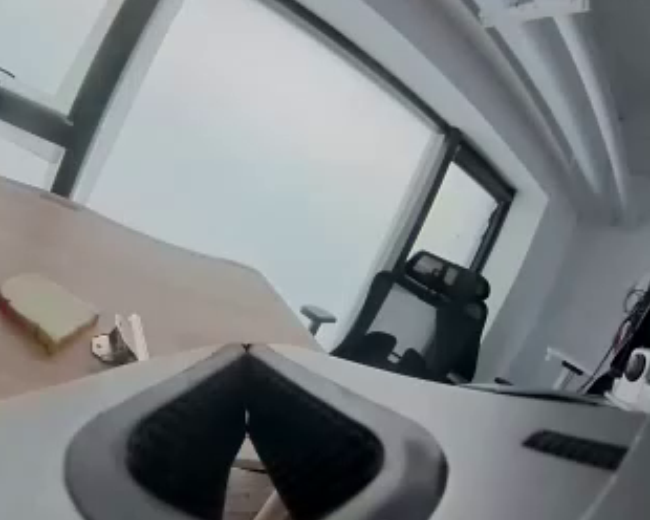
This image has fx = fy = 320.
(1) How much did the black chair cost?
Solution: Can't tell from the photo
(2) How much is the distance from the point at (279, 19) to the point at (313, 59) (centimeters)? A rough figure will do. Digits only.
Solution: 24
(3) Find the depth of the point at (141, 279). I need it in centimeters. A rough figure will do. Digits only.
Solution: 59
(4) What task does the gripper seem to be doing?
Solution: Possibly handling items on a table
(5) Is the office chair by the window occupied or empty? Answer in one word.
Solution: Empty
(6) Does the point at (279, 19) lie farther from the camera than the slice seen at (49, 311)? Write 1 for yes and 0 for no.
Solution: 1
